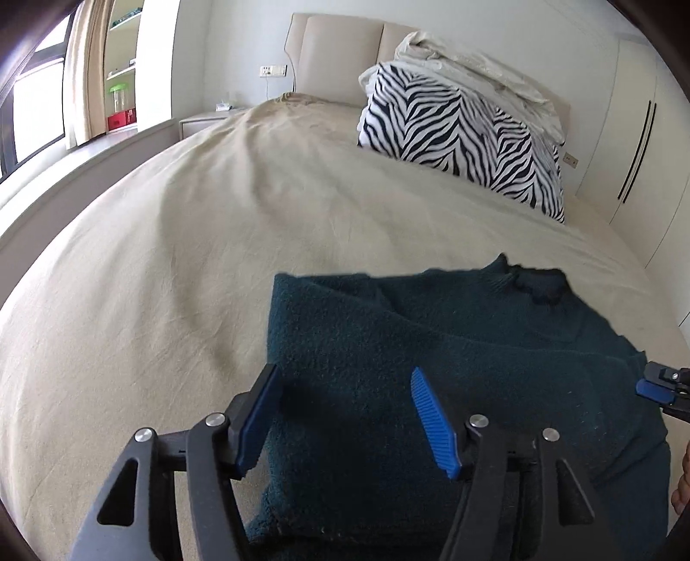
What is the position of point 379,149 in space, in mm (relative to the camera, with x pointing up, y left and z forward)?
(322, -73, 500)

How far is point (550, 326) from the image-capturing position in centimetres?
19.2

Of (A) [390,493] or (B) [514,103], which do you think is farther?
(B) [514,103]

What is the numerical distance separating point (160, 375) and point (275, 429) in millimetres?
70

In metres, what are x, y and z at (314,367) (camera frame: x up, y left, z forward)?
(-0.034, 0.016, 0.130)

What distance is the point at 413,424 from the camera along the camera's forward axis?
117 mm

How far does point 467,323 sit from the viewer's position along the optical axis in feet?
0.581

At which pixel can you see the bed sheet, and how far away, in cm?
[172, 258], 17.2 cm

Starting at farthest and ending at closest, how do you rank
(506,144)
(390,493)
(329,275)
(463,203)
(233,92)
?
(233,92) → (506,144) → (463,203) → (329,275) → (390,493)

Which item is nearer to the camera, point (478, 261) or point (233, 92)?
point (478, 261)

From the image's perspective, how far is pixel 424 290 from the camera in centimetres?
19.0

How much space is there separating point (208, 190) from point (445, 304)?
0.270 meters

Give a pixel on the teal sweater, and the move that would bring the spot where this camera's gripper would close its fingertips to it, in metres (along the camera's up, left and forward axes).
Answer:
[453, 353], offset (0.001, -0.067, 0.023)

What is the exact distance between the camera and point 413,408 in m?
0.123

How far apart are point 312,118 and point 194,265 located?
73.3cm

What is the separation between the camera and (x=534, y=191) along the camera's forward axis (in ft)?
1.534

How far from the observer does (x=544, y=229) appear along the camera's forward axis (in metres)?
0.392

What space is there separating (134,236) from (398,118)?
1.741 feet

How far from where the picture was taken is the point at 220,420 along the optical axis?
0.072m
